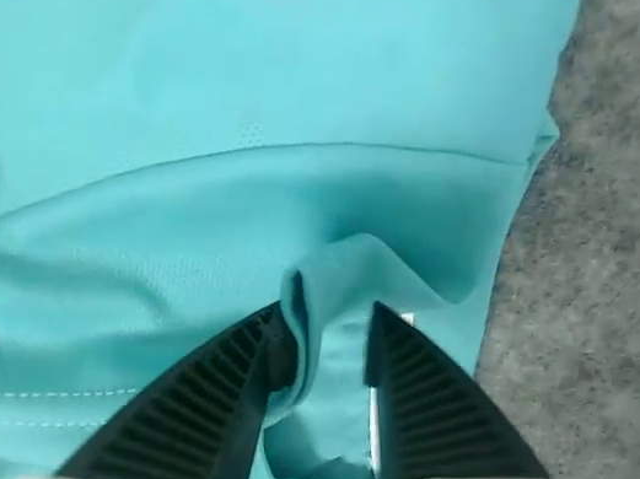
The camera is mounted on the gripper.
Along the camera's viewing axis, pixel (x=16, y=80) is 12.9 cm out.
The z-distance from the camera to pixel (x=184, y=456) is 8.6 cm.
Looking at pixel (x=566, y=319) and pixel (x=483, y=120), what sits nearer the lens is pixel (x=483, y=120).
